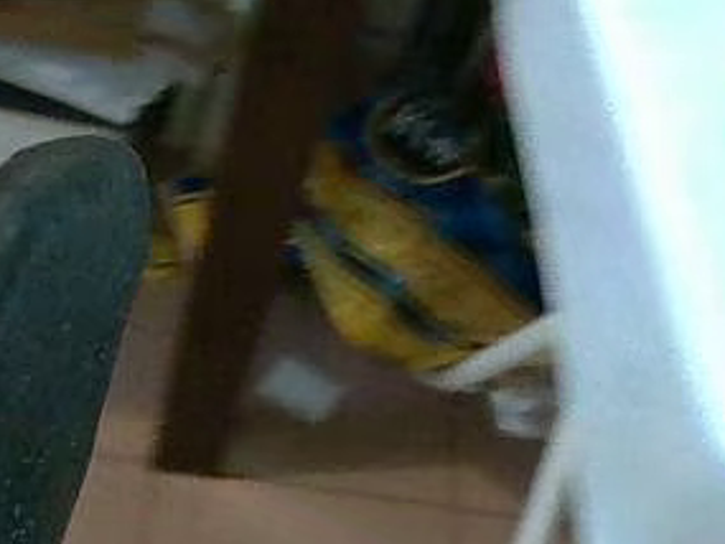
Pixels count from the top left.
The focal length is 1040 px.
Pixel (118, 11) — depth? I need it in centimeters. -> I'd estimate 94 cm.
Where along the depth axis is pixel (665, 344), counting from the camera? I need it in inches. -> About 7 in.
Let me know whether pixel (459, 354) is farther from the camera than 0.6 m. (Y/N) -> Y
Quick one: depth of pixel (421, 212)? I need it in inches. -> I'd say 37 in.
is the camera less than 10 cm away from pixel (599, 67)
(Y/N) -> N
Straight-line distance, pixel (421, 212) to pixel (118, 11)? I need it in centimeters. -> 33 cm
